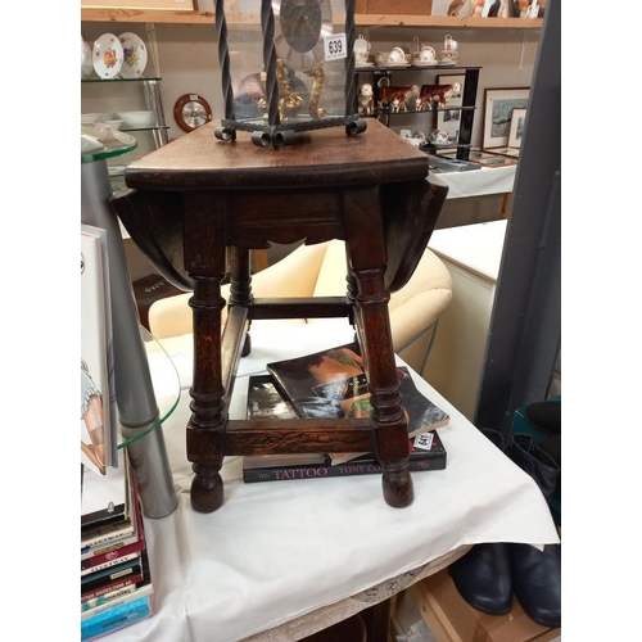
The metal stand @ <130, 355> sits 78cm from the camera.
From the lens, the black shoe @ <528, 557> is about 104cm away.
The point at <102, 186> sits 72cm from the camera.
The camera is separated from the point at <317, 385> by 101cm.
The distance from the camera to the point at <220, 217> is 77cm.
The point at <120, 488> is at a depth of 78cm.
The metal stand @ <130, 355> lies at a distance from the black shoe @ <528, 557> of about 69cm.
